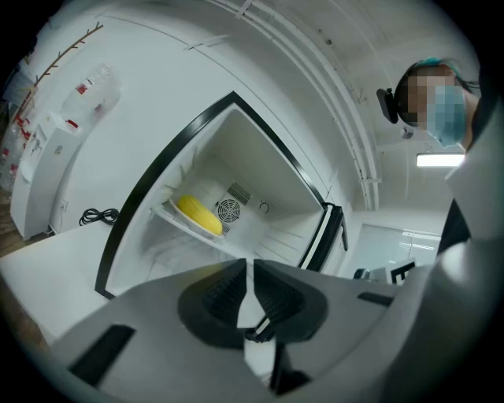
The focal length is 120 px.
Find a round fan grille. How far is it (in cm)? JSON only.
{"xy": [228, 212], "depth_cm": 39.8}
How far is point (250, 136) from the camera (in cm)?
23.7
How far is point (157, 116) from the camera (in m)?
0.372
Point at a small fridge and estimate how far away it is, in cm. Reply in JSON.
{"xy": [228, 160], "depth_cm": 36.9}
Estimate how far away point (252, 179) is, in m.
0.405
